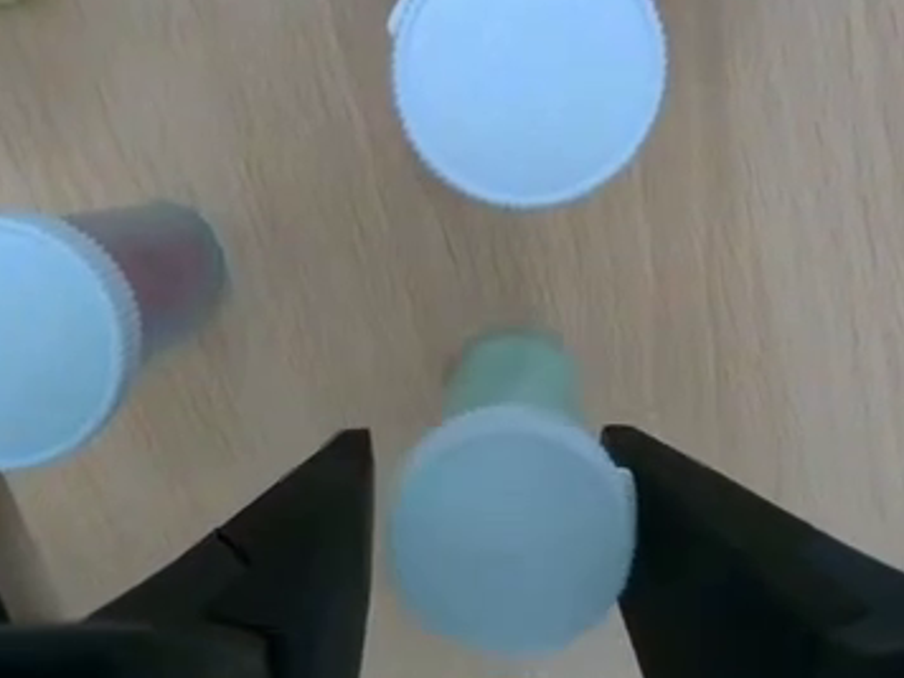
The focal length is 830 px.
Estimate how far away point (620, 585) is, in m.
0.087
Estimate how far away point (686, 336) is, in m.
0.147
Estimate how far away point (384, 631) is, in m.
0.158
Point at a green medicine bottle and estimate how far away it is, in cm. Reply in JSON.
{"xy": [509, 531], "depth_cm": 8.7}
